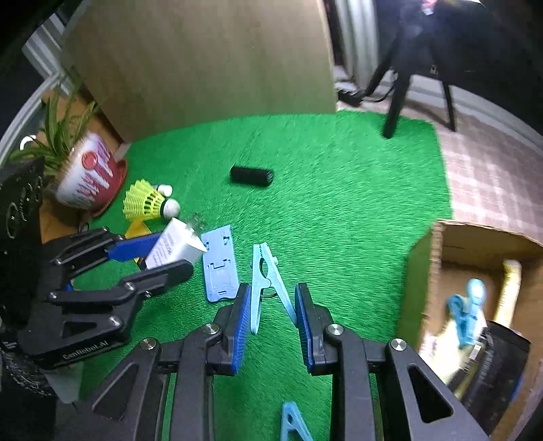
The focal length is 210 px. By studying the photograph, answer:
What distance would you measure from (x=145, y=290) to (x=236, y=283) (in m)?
0.101

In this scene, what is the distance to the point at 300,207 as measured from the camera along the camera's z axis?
216 millimetres

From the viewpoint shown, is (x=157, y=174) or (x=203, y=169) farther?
(x=157, y=174)

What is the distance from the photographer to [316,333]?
74 millimetres

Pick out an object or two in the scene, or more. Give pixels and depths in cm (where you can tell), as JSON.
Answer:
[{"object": "potted plant", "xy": [85, 170]}, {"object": "yellow shuttlecock", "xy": [146, 204], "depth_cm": 24.5}, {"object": "open cardboard box", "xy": [475, 271]}, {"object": "light blue clothespin", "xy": [268, 283], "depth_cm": 11.6}, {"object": "black cylinder", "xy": [252, 175], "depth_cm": 23.8}, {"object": "wooden board", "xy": [204, 61], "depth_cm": 22.6}]

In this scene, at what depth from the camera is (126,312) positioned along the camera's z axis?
3.44 inches

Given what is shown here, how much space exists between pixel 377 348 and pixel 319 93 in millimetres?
301

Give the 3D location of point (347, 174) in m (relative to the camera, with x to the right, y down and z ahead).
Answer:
(0.083, -0.066, 0.216)

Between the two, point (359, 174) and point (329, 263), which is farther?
point (359, 174)

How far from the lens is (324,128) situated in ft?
0.829

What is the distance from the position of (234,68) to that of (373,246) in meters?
0.300

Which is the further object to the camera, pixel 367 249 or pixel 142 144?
pixel 142 144

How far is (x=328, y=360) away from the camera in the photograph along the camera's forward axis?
6.4cm

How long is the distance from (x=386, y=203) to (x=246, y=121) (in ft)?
0.811

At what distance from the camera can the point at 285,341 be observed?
0.553ft

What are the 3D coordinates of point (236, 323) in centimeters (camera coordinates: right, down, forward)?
(-1.4, 3.7, 7.9)

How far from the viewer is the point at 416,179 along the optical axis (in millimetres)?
188

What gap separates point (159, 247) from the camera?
0.144m
